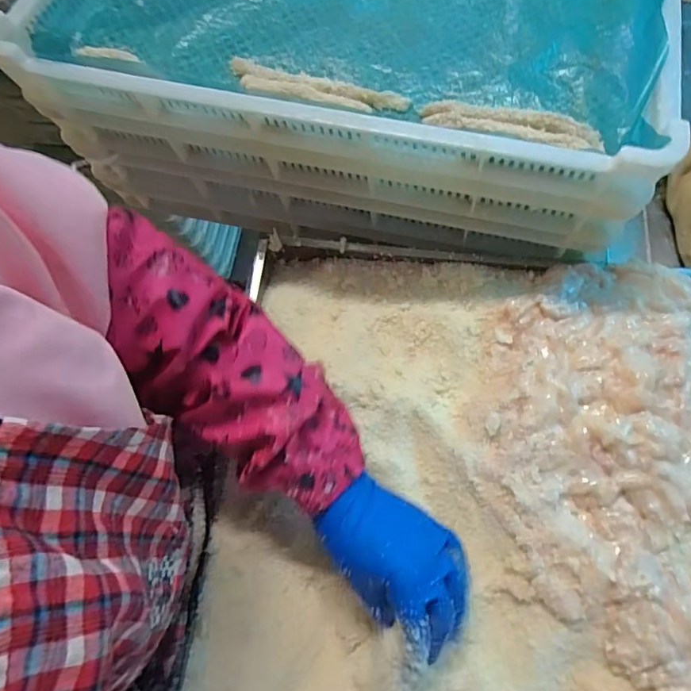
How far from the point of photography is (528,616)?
38.2 centimetres

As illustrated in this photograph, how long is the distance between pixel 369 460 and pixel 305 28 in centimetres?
42.0

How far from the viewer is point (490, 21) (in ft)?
1.46

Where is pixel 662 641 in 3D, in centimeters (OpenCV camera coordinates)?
(22.1, 20.3, 34.1)

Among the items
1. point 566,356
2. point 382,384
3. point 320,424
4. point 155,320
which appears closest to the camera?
point 155,320

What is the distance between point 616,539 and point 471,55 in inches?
17.15

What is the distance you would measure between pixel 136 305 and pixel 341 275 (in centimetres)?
24.3

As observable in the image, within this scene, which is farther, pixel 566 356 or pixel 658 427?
pixel 566 356

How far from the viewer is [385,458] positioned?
0.44 meters

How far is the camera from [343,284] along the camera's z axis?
519 mm

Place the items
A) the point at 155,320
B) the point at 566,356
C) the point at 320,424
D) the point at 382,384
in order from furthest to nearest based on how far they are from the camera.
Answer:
the point at 382,384
the point at 566,356
the point at 320,424
the point at 155,320

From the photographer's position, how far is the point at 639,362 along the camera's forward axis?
39.2cm

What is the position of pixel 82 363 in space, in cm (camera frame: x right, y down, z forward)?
(-12.0, 0.6, 24.8)

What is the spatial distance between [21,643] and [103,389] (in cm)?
10.2

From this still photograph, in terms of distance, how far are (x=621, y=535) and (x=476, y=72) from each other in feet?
1.34

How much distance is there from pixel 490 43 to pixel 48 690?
1.729 ft

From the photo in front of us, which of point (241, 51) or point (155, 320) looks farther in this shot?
point (241, 51)

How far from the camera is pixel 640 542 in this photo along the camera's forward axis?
0.36 meters

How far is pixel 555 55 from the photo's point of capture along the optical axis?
1.386 ft

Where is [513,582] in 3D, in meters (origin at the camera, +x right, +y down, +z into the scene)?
(0.132, 0.180, 0.389)

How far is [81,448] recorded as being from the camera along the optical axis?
0.24 m

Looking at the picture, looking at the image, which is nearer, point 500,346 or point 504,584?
point 504,584

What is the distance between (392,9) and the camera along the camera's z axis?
18.21 inches
